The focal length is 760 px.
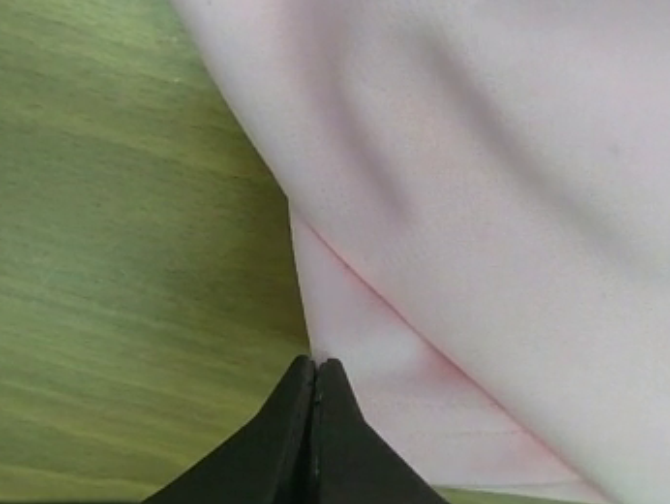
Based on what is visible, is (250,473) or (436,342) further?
(436,342)

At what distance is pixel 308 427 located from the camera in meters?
0.107

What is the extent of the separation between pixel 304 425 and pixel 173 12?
0.356 ft

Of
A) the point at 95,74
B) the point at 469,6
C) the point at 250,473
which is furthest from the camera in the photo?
the point at 95,74

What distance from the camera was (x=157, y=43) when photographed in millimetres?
176

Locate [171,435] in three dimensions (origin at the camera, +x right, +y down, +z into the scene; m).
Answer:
(-0.043, 0.048, 0.196)

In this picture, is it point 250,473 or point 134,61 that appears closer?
point 250,473

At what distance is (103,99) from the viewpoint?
6.97 inches

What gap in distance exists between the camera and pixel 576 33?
163mm

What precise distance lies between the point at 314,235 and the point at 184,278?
35 mm

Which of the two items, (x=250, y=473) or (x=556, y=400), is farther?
(x=556, y=400)

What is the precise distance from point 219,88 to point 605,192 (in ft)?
0.296

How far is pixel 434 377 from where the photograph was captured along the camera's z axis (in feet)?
0.609

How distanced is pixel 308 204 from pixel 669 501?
12.3 centimetres

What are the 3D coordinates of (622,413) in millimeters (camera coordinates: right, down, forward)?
(72, 41, 187)

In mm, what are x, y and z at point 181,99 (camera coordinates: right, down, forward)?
(-36, -35, 179)

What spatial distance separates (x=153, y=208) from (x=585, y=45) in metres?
0.105

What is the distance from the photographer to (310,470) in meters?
0.095

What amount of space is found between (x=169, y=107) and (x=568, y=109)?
0.090 metres

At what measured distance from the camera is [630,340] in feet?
0.600

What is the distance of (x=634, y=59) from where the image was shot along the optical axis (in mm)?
167

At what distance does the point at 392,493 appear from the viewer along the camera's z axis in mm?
81

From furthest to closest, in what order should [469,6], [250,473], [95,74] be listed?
[95,74]
[469,6]
[250,473]
